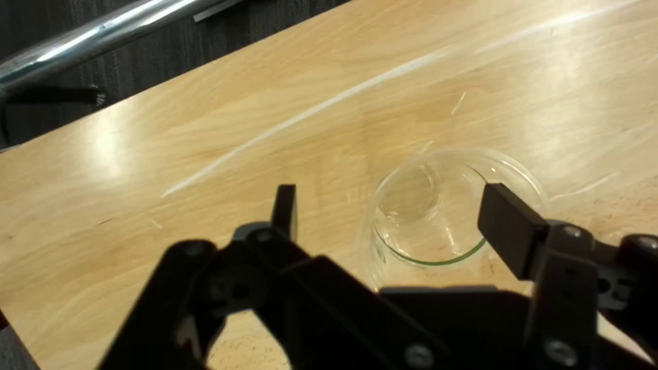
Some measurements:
Compute the depth of point (45,26) in camera coordinates.
[A] 213cm
[B] 151cm
[C] 76cm
[D] 107cm
[D] 107cm
Estimate the true distance between point (278,82) and point (475,119).
[A] 15cm
[B] 7cm
[C] 4cm
[A] 15cm
How far is point (631,40) from where the picture was taken?
[A] 27cm
[B] 17cm
[A] 27cm
Which is more close to camera, point (194,246) or point (528,75)?
[A] point (528,75)
[B] point (194,246)
[B] point (194,246)
Find the depth of point (278,82).
[A] 44cm
[B] 27cm
[B] 27cm
If I'm looking through this camera, how far away is point (475,119)?
[A] 6cm
[B] 13cm
[C] 28cm
[D] 3cm
[C] 28cm
